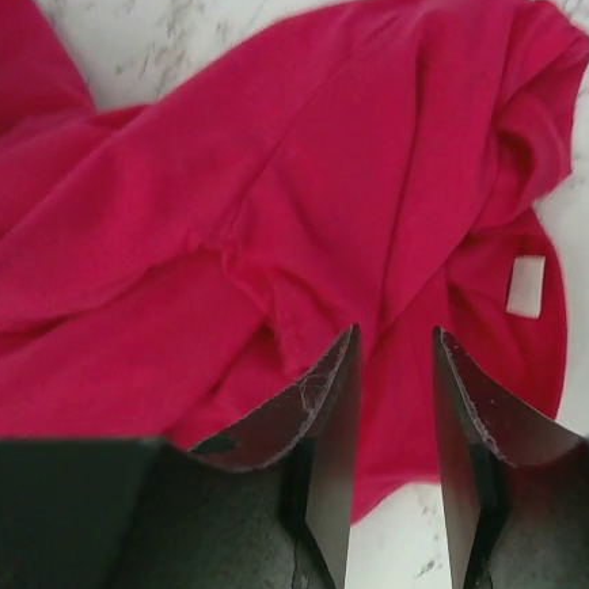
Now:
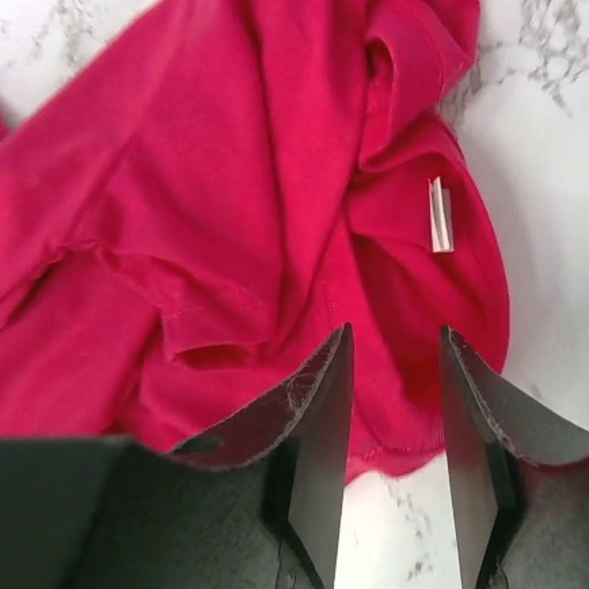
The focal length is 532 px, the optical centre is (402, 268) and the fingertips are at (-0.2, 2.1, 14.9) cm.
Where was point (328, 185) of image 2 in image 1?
[444, 240]
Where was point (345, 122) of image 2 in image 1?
[477, 193]
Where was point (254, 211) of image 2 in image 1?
[374, 244]
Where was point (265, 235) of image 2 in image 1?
[377, 267]
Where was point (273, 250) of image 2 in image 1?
[379, 281]
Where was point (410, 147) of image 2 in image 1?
[513, 225]
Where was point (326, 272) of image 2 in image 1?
[415, 309]
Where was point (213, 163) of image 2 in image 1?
[351, 193]
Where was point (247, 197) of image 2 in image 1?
[372, 231]
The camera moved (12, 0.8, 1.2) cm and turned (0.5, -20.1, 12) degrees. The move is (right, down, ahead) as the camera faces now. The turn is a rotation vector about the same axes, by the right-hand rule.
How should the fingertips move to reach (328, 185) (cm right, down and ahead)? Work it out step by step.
Same point in image 1: (444, 240)
Lens distortion: small
With the camera's turn undone = (444, 240) rotated by (-0.5, 20.1, -12) degrees = (637, 213)
Shift in x = 637 − 328 = 309 px
Pixels from centre = 637 − 402 = 235 px
Depth = (focal length × move right − pixels from centre × move ahead) ÷ shift = (532 × 12 − 235 × 1.2) ÷ 309 = (6384 − 282) ÷ 309 = 6102 ÷ 309 = 19.7 cm
Right of the camera = (x − centre x) × depth ÷ focal length = (328 − 402) × 19.7 ÷ 532 = -2.7 cm
Down from the camera = (y − centre y) × depth ÷ focal length = (185 − 268) × 19.7 ÷ 532 = -3.1 cm
Offset = (right, down, depth) − fingertips = (-2.7, -3.1, 19.7) − (-0.2, 2.1, 14.9) = (-2.5, -5.2, 4.8) cm
Between the fingers? no
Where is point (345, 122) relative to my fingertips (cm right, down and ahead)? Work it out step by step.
Same point in image 1: (477, 193)
Lens distortion: small
With the camera's turn undone = (477, 193) rotated by (-0.5, 20.1, -12) degrees = (664, 153)
Shift in x = 664 − 345 = 319 px
Pixels from centre = 664 − 402 = 262 px
Depth = (focal length × move right − pixels from centre × move ahead) ÷ shift = (532 × 12 − 262 × 1.2) ÷ 319 = (6384 − 314.4) ÷ 319 = 6069.6 ÷ 319 = 19.0 cm
Right of the camera = (x − centre x) × depth ÷ focal length = (345 − 402) × 19.0 ÷ 532 = -2.0 cm
Down from the camera = (y − centre y) × depth ÷ focal length = (122 − 268) × 19.0 ÷ 532 = -5.2 cm
Offset = (right, down, depth) − fingertips = (-2.0, -5.2, 19.0) − (-0.2, 2.1, 14.9) = (-1.8, -7.3, 4.1) cm
Between the fingers? no
